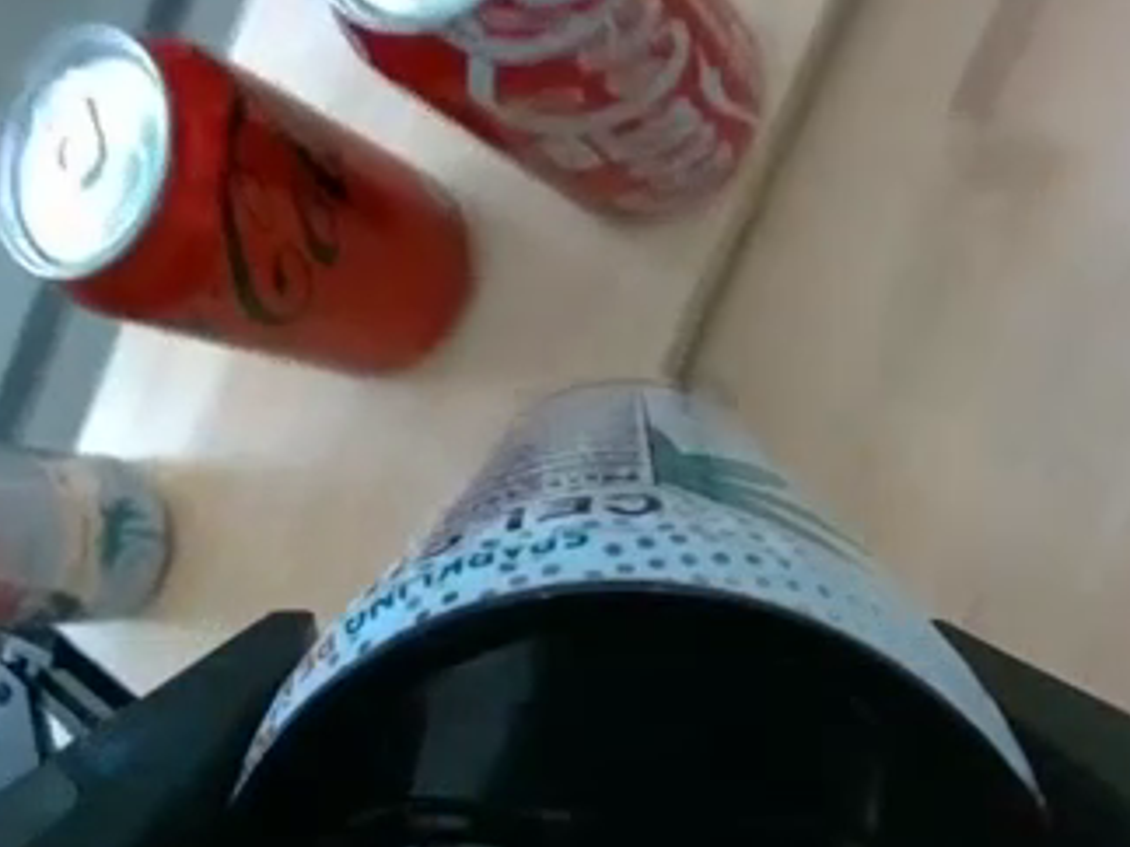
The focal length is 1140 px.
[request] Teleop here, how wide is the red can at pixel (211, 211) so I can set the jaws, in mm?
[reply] Approximately 59 millimeters
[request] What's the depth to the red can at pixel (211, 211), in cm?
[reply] Approximately 23.8 centimeters
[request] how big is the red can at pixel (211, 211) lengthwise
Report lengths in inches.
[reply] Approximately 5.0 inches
